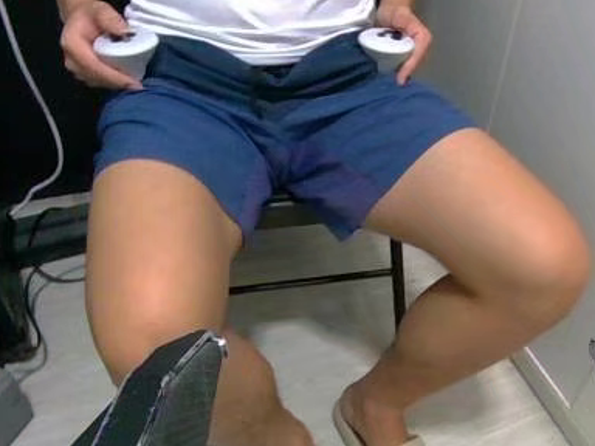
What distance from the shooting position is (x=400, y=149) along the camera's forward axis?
693 mm

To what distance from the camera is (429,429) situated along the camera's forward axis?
0.971 m

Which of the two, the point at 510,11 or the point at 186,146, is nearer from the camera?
the point at 186,146

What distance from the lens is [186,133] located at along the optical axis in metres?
0.685

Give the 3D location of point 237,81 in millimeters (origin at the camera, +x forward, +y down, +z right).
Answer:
(733, -157, -64)

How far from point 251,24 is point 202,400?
682mm

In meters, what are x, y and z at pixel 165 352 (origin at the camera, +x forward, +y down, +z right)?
(0.103, 0.021, -0.021)

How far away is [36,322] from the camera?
1122 mm

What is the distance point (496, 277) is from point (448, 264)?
0.216 ft

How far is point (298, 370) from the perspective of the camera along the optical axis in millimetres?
1065

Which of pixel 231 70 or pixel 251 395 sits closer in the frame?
pixel 251 395

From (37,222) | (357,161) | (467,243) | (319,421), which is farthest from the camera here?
(37,222)

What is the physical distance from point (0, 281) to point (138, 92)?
1.443 feet

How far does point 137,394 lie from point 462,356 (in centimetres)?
65.0

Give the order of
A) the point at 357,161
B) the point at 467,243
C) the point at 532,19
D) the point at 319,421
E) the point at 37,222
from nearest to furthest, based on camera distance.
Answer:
the point at 467,243 < the point at 357,161 < the point at 532,19 < the point at 319,421 < the point at 37,222

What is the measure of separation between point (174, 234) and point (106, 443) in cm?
52.0

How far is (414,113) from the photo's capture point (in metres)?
0.712

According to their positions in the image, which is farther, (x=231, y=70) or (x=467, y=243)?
(x=231, y=70)

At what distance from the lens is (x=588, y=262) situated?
0.599 m

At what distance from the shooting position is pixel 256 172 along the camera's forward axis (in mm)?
730

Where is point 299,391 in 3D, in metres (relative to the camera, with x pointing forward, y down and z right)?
(1.034, 0.276, 0.005)

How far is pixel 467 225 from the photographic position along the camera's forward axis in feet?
2.057

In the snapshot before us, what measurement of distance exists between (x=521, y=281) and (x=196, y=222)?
12.52 inches
